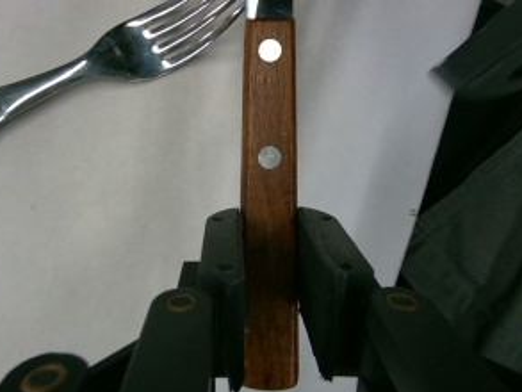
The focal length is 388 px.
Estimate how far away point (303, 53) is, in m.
0.160
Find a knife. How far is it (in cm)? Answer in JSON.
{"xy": [269, 134], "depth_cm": 9.1}
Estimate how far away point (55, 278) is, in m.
0.140
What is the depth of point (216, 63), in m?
0.153
